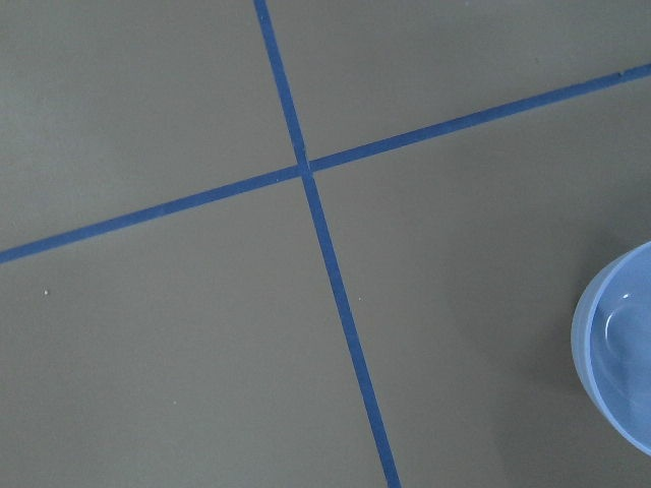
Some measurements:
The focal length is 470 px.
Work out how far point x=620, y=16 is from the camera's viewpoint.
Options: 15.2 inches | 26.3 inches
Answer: 15.2 inches
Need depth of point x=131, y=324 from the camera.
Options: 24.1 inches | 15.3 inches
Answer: 15.3 inches
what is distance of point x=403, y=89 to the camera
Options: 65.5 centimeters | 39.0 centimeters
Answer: 39.0 centimeters
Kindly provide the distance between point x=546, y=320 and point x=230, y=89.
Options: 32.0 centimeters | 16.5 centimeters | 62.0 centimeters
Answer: 32.0 centimeters
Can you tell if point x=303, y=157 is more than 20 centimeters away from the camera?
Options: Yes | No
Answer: Yes
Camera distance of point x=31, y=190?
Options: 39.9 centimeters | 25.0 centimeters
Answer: 39.9 centimeters
